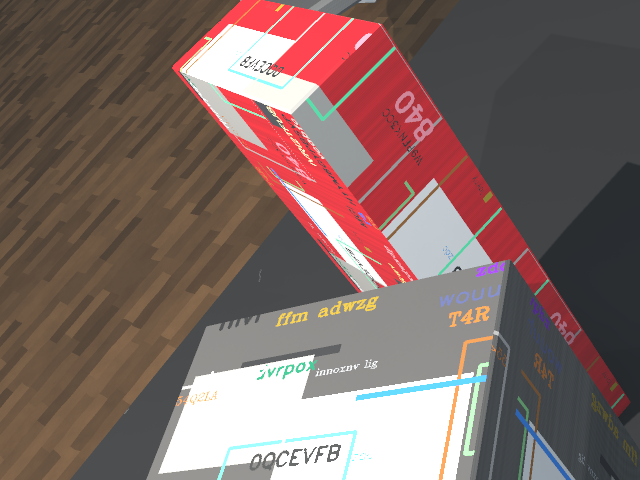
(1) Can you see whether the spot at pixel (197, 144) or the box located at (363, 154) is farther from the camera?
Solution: the spot at pixel (197, 144)
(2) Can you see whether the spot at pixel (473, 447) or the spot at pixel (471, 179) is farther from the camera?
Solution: the spot at pixel (471, 179)
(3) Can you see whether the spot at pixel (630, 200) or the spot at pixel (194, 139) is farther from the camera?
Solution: the spot at pixel (194, 139)
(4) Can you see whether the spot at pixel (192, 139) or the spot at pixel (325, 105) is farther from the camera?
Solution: the spot at pixel (192, 139)
